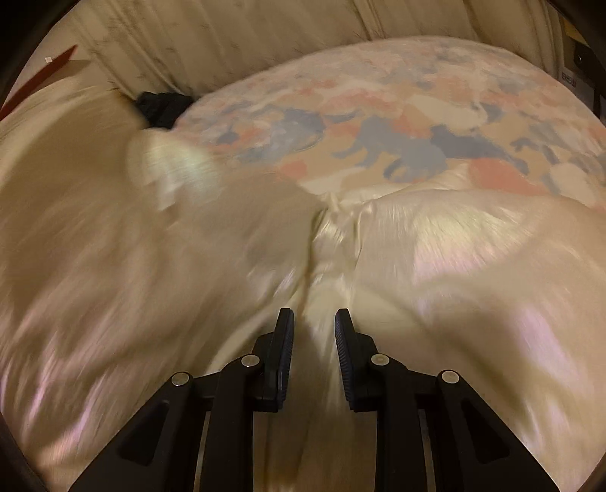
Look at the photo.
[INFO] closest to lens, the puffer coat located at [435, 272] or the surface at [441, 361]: surface at [441, 361]
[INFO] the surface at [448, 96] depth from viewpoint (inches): 11.4
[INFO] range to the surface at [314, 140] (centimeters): 31.2
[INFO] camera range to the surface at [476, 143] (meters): 0.224
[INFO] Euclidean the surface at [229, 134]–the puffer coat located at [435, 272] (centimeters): 46.0
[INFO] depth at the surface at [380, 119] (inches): 11.7
